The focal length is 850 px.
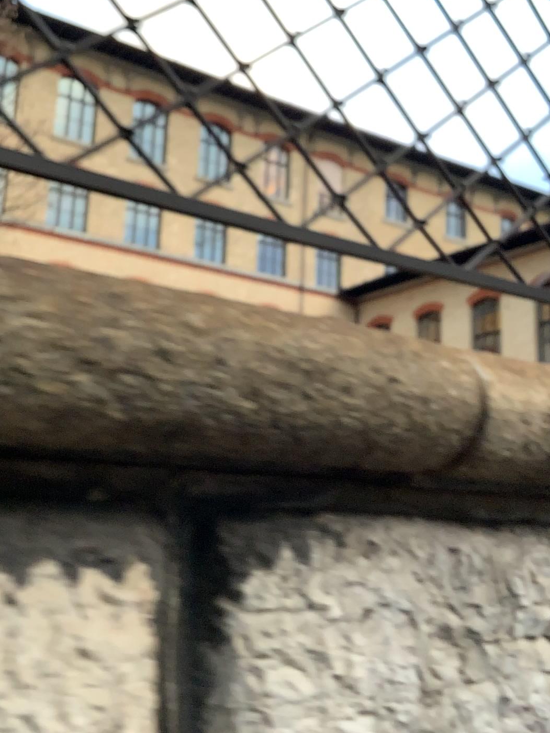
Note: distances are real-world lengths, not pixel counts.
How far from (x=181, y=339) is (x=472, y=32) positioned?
1.03 metres

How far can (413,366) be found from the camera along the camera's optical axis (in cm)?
113

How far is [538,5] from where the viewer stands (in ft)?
5.66

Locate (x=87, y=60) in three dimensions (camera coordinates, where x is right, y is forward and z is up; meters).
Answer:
(-0.26, 1.14, 0.42)

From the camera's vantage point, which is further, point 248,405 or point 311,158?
point 311,158

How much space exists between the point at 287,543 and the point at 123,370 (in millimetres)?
355

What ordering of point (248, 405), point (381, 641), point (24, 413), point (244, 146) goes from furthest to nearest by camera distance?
point (244, 146) > point (381, 641) > point (248, 405) > point (24, 413)

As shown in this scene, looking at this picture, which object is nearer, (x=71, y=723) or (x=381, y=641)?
(x=71, y=723)

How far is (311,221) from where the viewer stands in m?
1.31

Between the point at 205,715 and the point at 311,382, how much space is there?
417 mm

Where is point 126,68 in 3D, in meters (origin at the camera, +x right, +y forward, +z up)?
(-0.21, 1.17, 0.42)

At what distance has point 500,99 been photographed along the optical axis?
1.64 m

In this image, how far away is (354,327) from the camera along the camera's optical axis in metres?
1.12

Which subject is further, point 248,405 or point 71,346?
point 248,405

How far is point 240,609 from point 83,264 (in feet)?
1.52

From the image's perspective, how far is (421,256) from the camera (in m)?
1.44

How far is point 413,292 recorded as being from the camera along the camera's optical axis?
1.44 m

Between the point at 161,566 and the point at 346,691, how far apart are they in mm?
283

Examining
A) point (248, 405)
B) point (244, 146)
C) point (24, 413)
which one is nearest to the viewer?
point (24, 413)

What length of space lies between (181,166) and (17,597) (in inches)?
24.4

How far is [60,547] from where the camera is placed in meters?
0.94

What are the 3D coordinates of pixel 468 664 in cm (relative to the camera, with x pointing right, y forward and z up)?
(27, 122, -42)

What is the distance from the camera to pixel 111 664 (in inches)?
37.4
